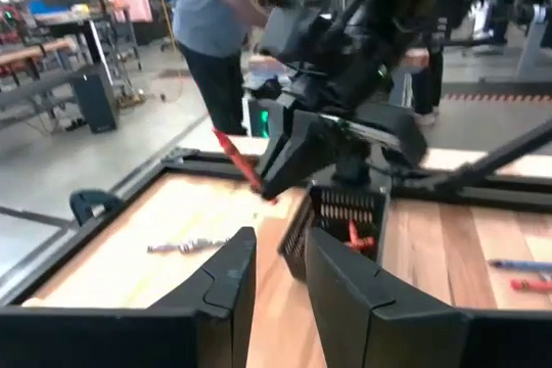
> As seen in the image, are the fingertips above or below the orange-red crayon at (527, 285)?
above
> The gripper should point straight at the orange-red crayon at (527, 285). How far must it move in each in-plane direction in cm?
29.7 right, then 17.4 down
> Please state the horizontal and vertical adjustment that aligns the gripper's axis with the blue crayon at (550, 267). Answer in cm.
33.9 right, then 16.5 down
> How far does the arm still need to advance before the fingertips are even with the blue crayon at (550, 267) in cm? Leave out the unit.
23.5
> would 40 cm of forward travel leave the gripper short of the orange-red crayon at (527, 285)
no
